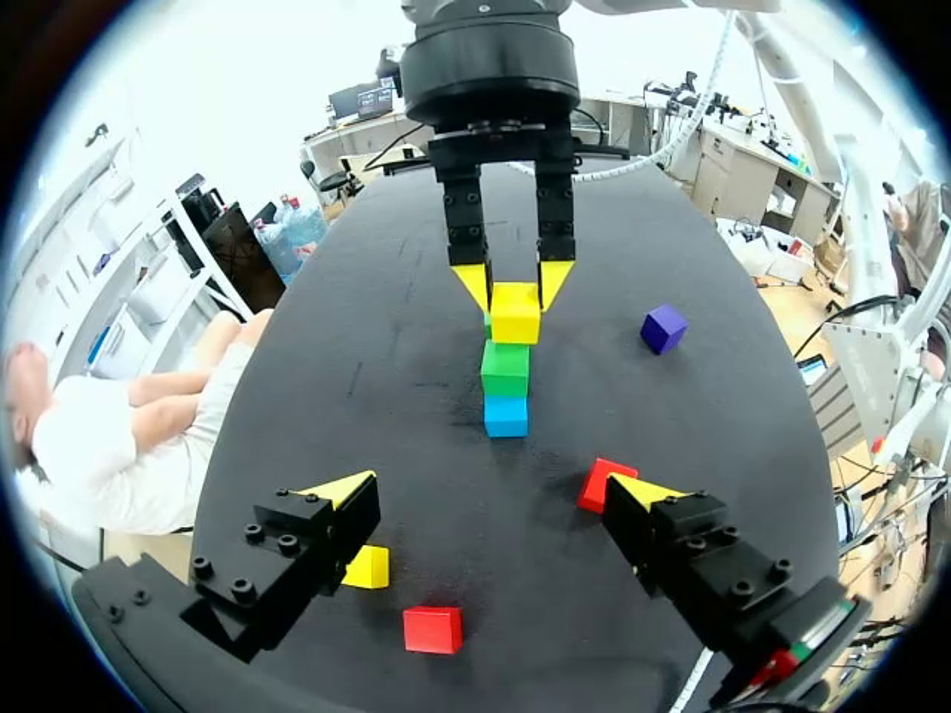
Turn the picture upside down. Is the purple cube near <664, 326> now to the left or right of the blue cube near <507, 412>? Left
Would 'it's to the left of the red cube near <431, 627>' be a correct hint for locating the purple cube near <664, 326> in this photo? No
